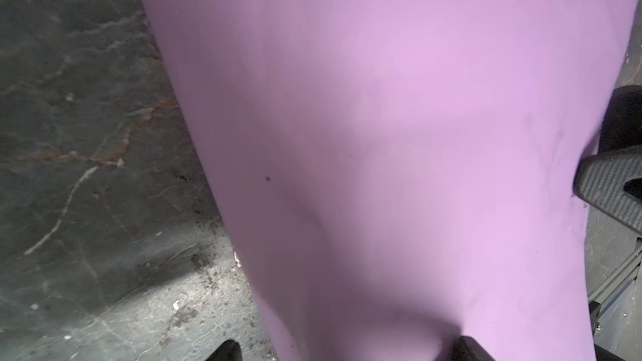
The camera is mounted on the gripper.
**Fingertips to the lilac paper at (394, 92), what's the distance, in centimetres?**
8.2 cm

